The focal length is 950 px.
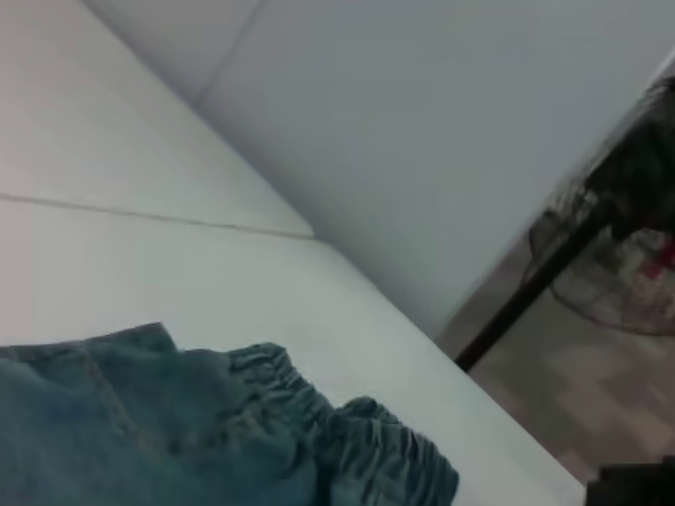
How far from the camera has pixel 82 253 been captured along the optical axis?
58.7 centimetres

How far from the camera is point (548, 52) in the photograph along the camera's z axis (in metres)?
0.918

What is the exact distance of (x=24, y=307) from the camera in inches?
19.49

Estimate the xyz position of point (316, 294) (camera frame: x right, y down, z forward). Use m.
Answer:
(-0.018, 0.035, 0.807)

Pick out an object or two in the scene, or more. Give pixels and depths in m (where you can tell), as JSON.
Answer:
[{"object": "waist", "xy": [352, 453]}, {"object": "standing fan", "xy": [666, 186]}, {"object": "shorts", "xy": [118, 469], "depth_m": 0.416}]

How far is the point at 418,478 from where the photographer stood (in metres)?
0.494

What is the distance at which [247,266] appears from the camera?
755 mm

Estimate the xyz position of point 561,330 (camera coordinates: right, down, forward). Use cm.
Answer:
(82.8, 28.9, 355.7)

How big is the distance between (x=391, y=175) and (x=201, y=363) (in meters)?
0.498

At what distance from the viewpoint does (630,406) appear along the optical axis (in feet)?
11.388

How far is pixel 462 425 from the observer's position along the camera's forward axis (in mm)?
773

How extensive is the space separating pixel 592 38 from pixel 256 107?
0.361 meters

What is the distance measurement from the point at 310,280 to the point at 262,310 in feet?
0.423

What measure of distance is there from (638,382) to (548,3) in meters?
2.798

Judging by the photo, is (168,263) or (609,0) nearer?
(168,263)

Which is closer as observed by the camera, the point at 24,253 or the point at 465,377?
the point at 24,253

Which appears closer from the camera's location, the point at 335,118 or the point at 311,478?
the point at 311,478

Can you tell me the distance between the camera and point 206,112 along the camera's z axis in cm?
108.0
